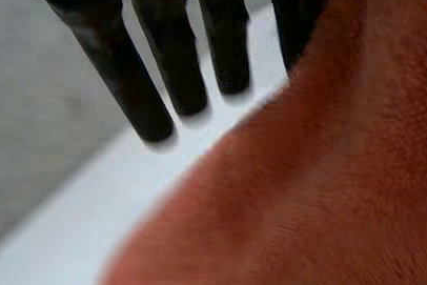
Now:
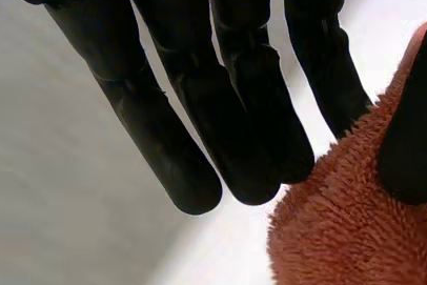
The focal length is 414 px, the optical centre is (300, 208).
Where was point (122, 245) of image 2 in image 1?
out of view
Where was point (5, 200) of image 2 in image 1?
out of view
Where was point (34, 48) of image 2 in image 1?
out of view
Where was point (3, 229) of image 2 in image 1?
out of view
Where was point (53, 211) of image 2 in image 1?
out of view
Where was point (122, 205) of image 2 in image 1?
out of view
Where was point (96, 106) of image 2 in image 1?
out of view
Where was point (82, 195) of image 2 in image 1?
out of view
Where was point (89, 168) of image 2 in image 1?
out of view
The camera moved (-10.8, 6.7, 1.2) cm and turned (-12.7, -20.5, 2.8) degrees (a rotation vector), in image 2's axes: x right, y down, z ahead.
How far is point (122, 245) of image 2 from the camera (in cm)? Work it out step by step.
Same point in image 1: out of view, so can't triangulate
Estimated depth ≈ 52.9 cm
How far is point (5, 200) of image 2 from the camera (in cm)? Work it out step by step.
Same point in image 1: out of view, so can't triangulate
Estimated depth ≈ 45.4 cm
